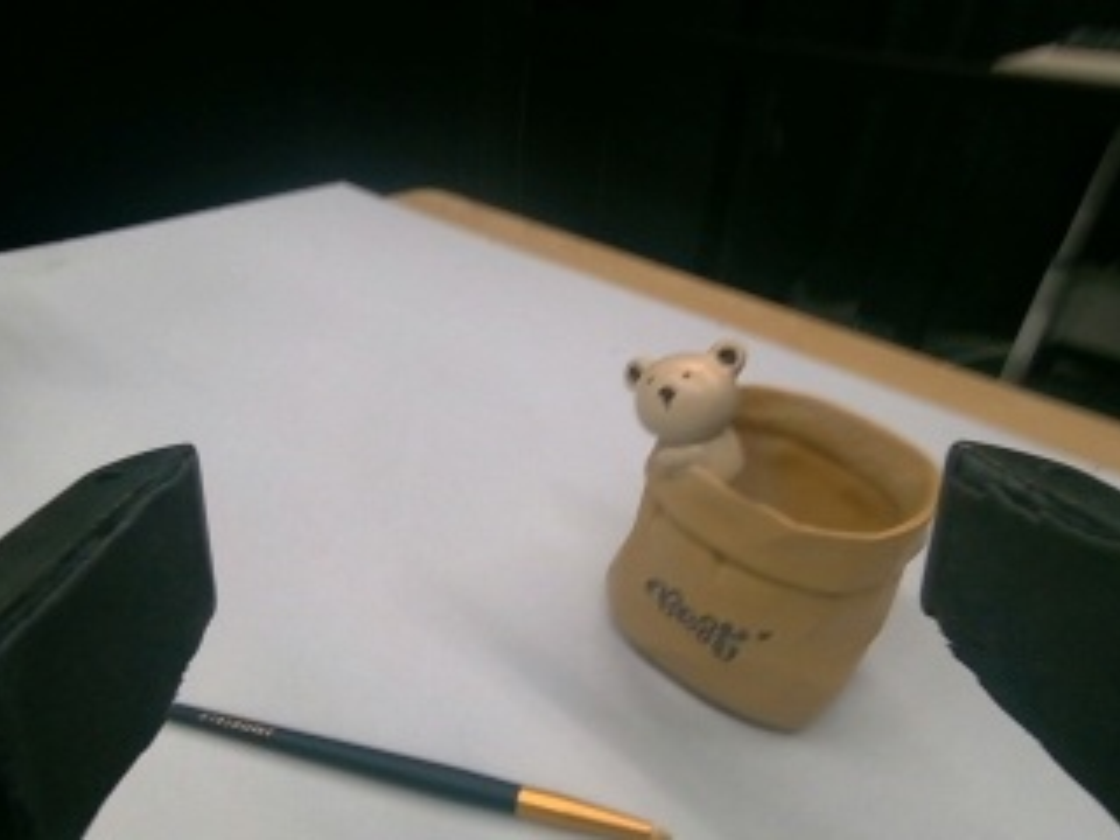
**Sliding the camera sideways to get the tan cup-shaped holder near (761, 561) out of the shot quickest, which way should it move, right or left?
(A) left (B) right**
A

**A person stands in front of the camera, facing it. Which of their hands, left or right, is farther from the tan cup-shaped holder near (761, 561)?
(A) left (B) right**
B

